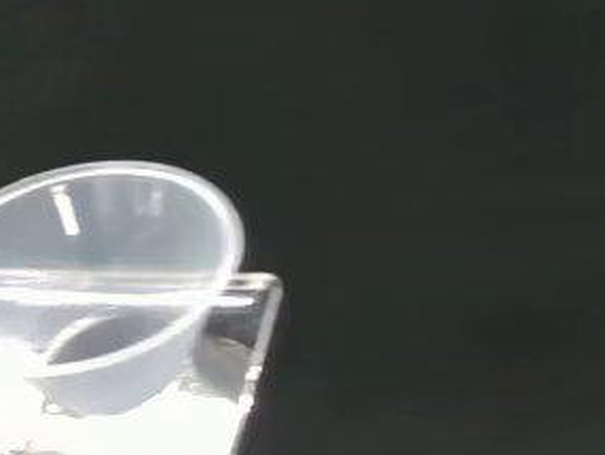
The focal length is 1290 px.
Prompt: Distance of point <525, 424> from the lens? No need to be exact. Tell me briefly.
Response: The camera sees point <525, 424> at a depth of 55 cm.

Prompt: I'd like the distance from the camera to point <457, 94>. No need to be exact. Tell me briefly.
Response: The distance between the lens and point <457, 94> is 74 cm.

Prompt: I'd like the distance from the camera to point <553, 221>. No need to be exact. Tell me briefly.
Response: The estimated depth of point <553, 221> from the camera is 64 cm.

Prompt: Point <422, 43> nearer to the lens than point <337, 267>? (Y/N)
Response: N

Prompt: Judging from the image, how far is point <553, 221> from point <457, 94>? No need to be exact. Tell me briefly.
Response: Taking depth into account, point <553, 221> and point <457, 94> are 12 cm apart.

Prompt: Range to point <519, 113>? No need to be exact. Tell me briefly.
Response: From the lens, point <519, 113> is about 71 cm away.

Prompt: Distance of point <337, 267> relative to point <331, 157>? No need to be exact. Tell me briefly.
Response: The straight-line distance between point <331, 157> and point <337, 267> is 9 cm.

Prompt: Could you estimate how far point <331, 157> is from the camera? No need to be exact. Tell me briefly.
Response: Along the camera's viewing axis, point <331, 157> is 72 cm out.

